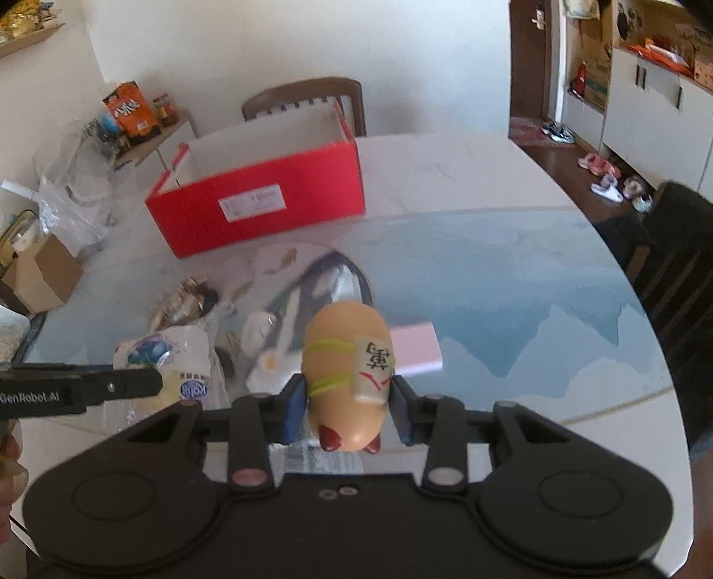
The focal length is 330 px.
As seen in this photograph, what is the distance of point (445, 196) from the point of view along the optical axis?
44.4 centimetres

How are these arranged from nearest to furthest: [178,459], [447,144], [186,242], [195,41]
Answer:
[178,459], [186,242], [447,144], [195,41]

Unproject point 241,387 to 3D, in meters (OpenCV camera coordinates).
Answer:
(-0.101, 0.078, 0.294)

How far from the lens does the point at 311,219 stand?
433 millimetres

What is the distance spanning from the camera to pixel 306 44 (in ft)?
3.02

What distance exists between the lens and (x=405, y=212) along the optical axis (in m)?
0.43

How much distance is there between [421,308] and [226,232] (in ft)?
0.92

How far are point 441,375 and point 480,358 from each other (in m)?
0.04

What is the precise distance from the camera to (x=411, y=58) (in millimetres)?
957

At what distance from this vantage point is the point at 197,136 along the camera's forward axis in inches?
46.49

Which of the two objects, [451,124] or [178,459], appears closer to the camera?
[178,459]

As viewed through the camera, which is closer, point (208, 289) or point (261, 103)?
point (208, 289)

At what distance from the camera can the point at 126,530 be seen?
1.37 inches

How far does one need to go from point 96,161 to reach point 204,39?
27.40 inches

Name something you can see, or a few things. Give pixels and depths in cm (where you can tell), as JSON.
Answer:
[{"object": "carton", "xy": [40, 272]}, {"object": "tile", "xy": [374, 370], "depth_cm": 13.2}, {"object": "pink block", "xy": [417, 350], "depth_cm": 27.9}, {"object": "wooden chair", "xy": [309, 97], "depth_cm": 106.5}]

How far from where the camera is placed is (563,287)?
309 mm

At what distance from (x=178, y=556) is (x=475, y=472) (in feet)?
0.73

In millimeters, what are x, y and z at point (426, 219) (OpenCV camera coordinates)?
(100, -108, 412)
